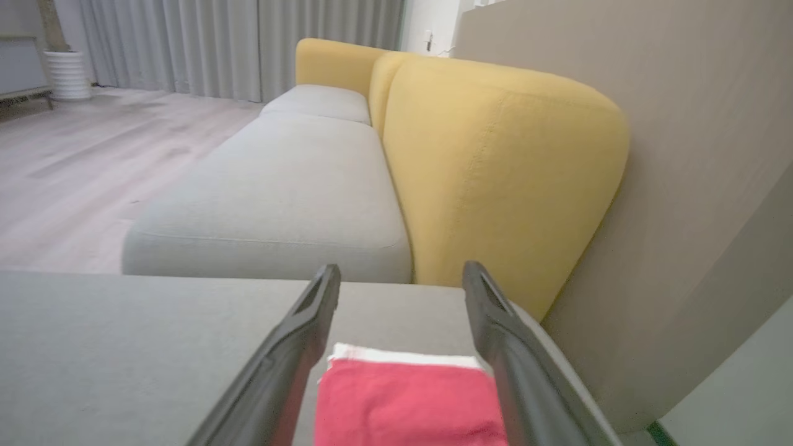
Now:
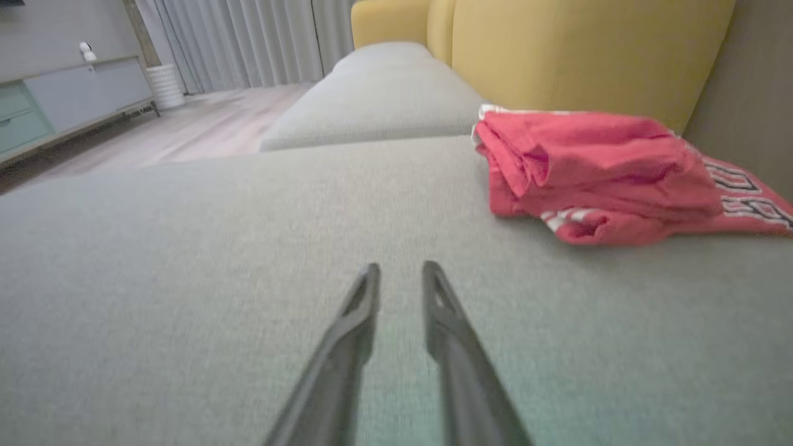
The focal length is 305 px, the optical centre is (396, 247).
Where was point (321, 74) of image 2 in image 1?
[258, 97]
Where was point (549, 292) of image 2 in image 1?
out of view
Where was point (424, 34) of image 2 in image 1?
[367, 91]
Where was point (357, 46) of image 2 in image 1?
[298, 82]
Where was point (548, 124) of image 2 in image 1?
[391, 408]
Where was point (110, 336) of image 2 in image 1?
out of view
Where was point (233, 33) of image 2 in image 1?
[164, 33]
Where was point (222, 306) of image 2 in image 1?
out of view
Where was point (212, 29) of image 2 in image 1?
[140, 24]
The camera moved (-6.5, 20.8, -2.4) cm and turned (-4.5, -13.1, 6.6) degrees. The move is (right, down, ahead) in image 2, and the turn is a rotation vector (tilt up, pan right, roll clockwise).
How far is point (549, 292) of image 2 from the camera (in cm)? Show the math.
In image 1: out of view, so can't triangulate
Depth by eye ~ 19.3 cm
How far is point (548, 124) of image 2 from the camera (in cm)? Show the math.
In image 1: (391, 408)
Lens distortion: small
Without the rotation = (391, 408) rotated by (4.5, 13.1, -6.6) degrees = (478, 378)
Shift in y = 378 - 124 = 254 px
Pixels from centre = 378 - 247 = 131 px
Depth = (focal length * move down - pixels from centre * move ahead) / shift = (305 * 20.8 - 131 * (-2.4)) / 254 = (6344 - (-314.4)) / 254 = 6658.4 / 254 = 26.2 cm
